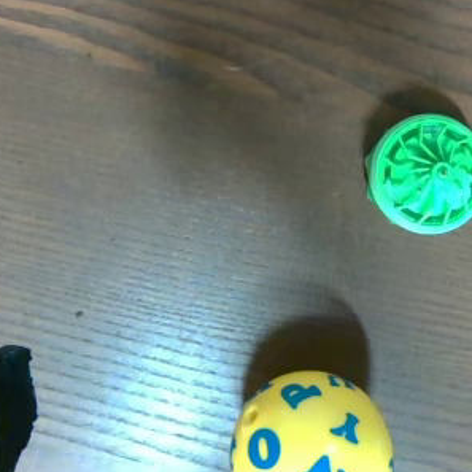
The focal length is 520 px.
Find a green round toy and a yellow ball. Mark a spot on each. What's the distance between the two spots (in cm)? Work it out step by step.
Green round toy: at (429, 174), depth ~ 22.1 cm
Yellow ball: at (309, 431), depth ~ 18.8 cm
Difference in the image plane ~ 11.0 cm
Depth difference = 22.1 - 18.8 = 3.3 cm
Straight-line distance = sqrt(difference in the image plane**2 + depth difference**2) = sqrt(11.0**2 + 3.3**2) = 11.5 cm
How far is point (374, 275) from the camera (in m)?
0.247
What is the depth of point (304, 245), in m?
0.245
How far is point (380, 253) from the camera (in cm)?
24.7
